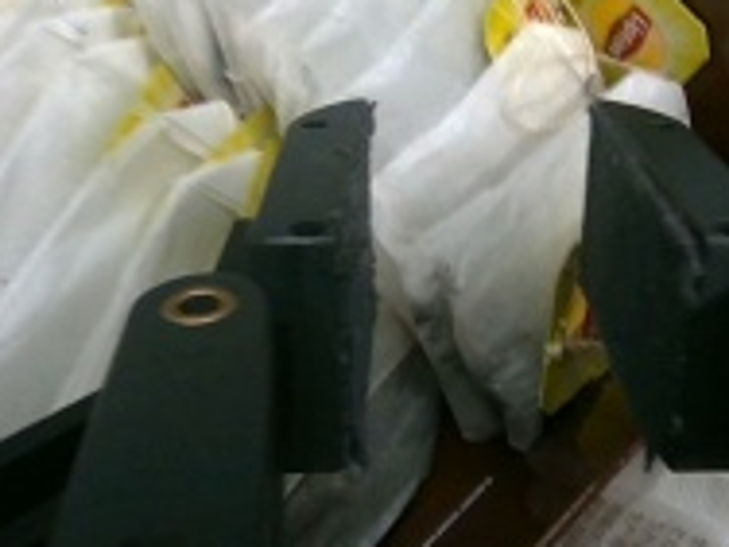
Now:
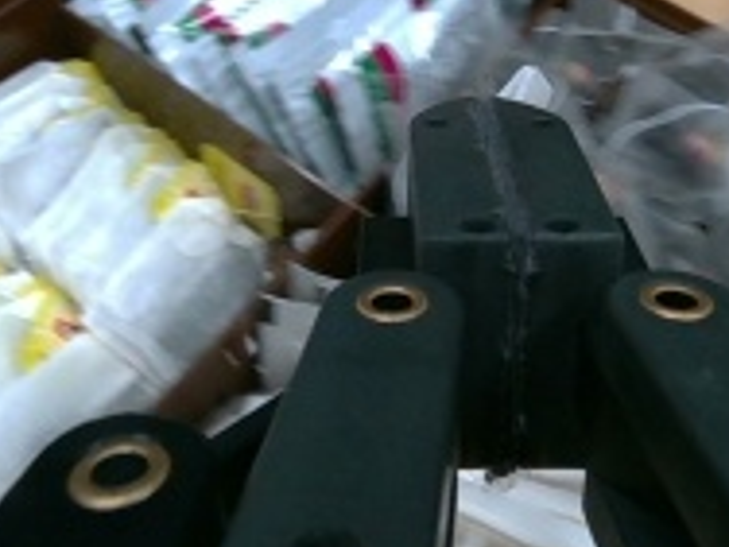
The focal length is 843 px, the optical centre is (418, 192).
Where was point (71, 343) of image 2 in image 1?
hidden
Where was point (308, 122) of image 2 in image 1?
out of view
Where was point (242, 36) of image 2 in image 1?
out of view
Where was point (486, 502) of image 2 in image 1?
out of view
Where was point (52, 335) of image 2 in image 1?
hidden
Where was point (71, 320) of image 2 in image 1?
hidden
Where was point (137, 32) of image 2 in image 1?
out of view
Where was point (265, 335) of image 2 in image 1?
out of view
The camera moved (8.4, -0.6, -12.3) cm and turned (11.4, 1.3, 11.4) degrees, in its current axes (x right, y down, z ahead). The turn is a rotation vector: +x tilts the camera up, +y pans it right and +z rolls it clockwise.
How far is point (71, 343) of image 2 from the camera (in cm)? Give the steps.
Match in image 1: hidden, so can't triangulate
Estimated depth ≈ 22.8 cm
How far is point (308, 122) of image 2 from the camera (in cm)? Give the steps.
Match in image 1: out of view, so can't triangulate
Estimated depth ≈ 25.8 cm
